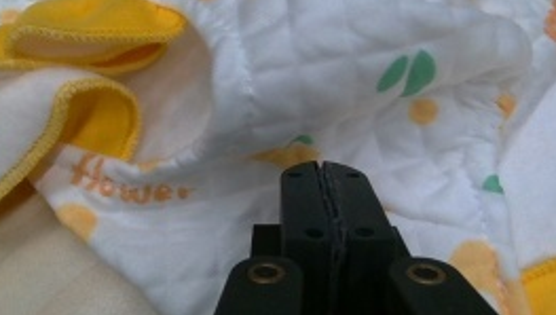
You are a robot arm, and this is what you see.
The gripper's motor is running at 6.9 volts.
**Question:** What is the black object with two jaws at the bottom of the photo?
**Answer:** It is a gripper, with its two jaws pressed together.

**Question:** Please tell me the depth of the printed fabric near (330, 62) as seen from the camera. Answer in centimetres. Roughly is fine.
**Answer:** 10 centimeters

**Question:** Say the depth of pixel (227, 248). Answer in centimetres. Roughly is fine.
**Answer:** 9 centimeters

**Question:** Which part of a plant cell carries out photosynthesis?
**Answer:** The chloroplast

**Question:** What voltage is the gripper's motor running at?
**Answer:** 6.9 volts

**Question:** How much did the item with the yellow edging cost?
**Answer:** The photo doesn't show a price, so I can't tell what it cost.

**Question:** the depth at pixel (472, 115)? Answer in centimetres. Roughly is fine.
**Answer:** 10 centimeters

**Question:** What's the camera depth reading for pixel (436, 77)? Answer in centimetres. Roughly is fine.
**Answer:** 9 centimeters

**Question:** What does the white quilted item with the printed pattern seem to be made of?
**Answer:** Soft fabric, probably cotton

